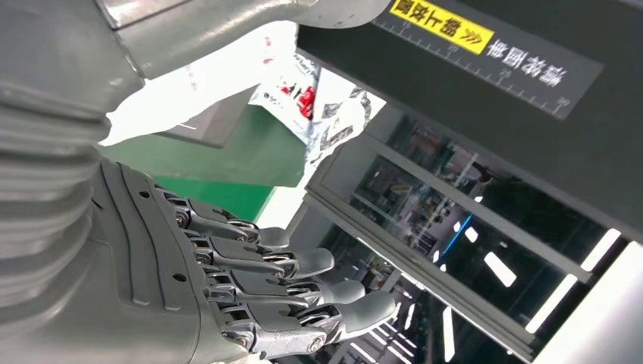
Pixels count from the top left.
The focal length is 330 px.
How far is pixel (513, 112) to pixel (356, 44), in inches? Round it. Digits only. 6
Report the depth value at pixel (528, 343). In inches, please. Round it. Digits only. 82
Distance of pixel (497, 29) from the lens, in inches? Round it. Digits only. 10
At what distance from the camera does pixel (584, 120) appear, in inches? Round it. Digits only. 9
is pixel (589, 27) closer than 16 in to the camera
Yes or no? Yes
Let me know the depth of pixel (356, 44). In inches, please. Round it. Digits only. 12
